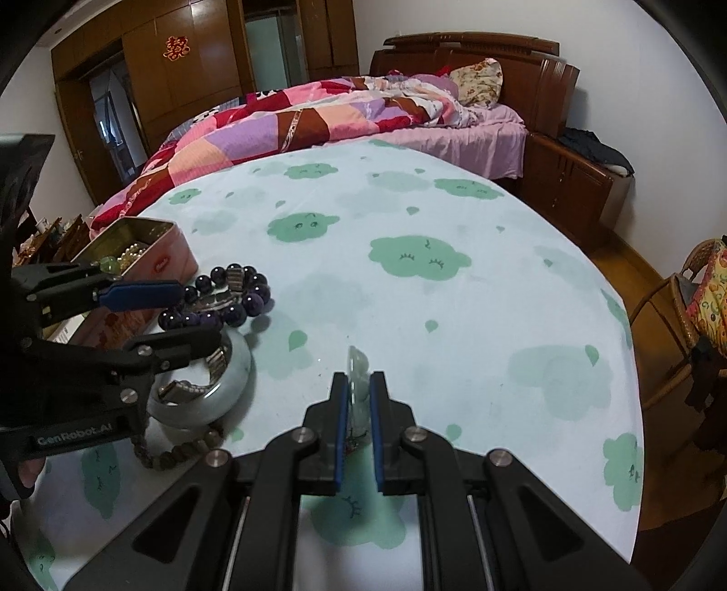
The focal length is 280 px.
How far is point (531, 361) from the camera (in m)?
0.125
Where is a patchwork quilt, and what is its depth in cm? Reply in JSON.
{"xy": [291, 123], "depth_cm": 79.1}
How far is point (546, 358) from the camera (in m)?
0.123
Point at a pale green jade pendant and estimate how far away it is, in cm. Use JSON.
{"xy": [358, 364], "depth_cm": 12.6}
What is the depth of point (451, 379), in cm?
12.8
